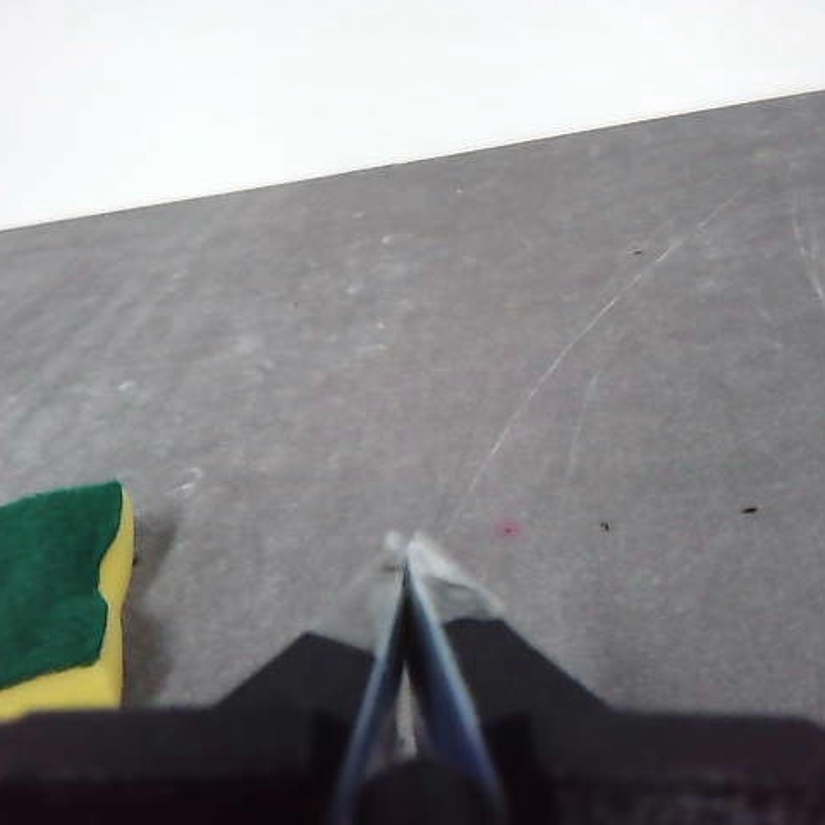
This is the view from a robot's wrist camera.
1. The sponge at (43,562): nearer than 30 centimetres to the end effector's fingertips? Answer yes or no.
yes
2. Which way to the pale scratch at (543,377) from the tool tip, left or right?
right
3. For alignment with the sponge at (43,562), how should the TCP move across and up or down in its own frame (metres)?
left by 0.133 metres and down by 0.084 metres
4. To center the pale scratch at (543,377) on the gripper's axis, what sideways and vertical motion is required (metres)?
right by 0.070 metres and down by 0.054 metres
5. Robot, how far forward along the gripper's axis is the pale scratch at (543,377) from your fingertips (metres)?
0.257 metres
